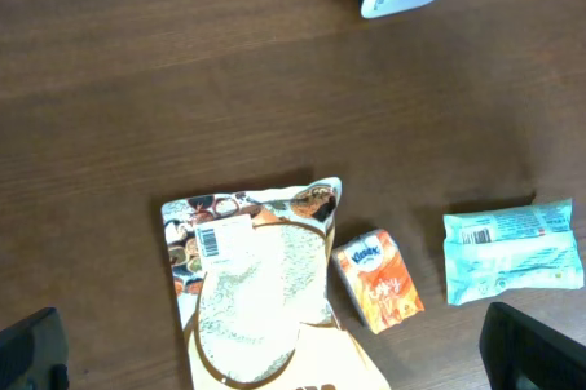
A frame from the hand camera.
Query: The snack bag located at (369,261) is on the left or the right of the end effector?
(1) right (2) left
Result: (1) right
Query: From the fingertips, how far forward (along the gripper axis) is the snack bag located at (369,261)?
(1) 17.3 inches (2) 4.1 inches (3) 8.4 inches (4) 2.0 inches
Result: (3) 8.4 inches
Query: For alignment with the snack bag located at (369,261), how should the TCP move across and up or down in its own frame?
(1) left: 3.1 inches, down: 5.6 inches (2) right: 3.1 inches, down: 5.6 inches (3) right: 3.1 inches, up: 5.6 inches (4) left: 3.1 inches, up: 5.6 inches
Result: (2) right: 3.1 inches, down: 5.6 inches
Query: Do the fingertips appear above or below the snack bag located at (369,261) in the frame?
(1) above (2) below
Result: (2) below
